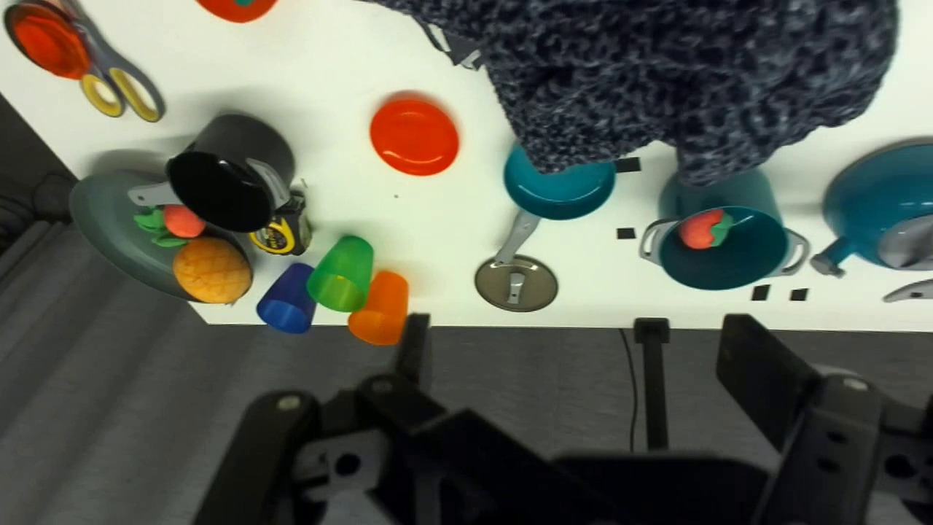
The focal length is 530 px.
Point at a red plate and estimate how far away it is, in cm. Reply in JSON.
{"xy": [413, 135], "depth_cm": 56.5}
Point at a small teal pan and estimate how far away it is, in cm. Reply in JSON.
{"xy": [565, 192], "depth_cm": 58.3}
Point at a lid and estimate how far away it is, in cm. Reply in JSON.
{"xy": [515, 284], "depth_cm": 72.5}
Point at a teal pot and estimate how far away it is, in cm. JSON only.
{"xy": [721, 255], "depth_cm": 55.5}
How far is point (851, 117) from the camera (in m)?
0.40
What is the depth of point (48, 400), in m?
1.26
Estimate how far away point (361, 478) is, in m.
0.12
